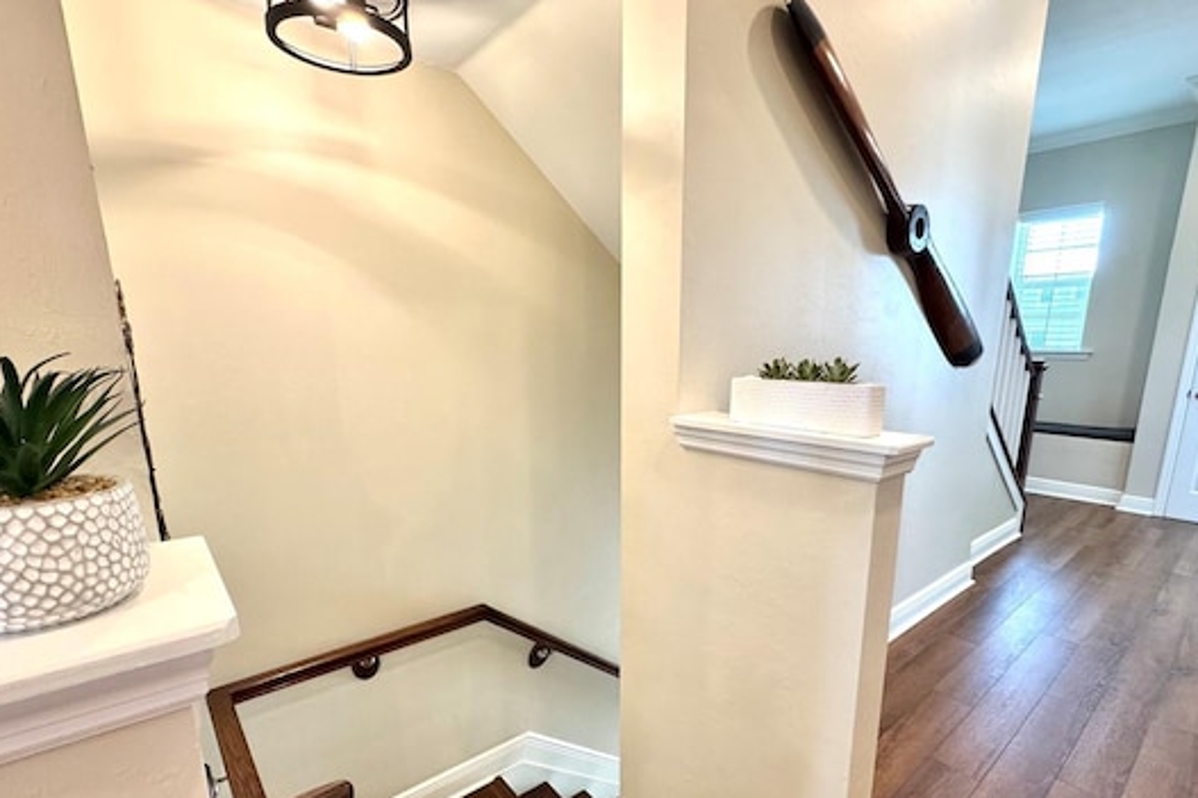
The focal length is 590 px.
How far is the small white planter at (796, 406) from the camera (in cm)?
119.1
